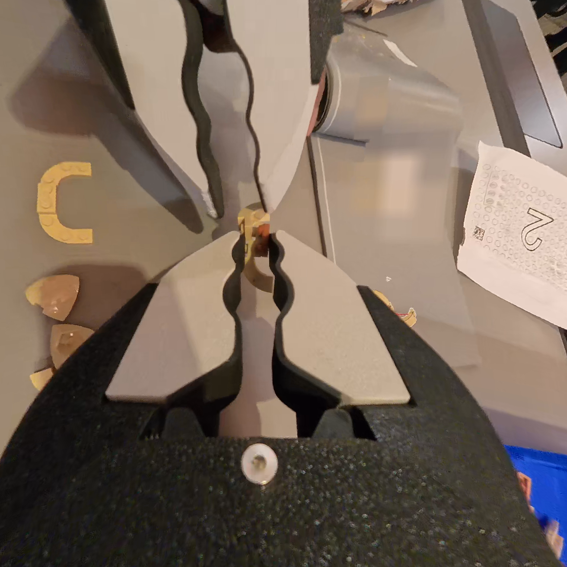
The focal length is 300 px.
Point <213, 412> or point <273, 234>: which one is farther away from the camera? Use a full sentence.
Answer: Measured from the camera, the farther of point <213, 412> and point <273, 234> is point <273, 234>.
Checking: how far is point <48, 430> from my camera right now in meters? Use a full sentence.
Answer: Point <48, 430> lies at roughly 0.056m from the camera.
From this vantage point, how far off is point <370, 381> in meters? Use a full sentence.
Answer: As far as I can tell, point <370, 381> is 0.071m from the camera.
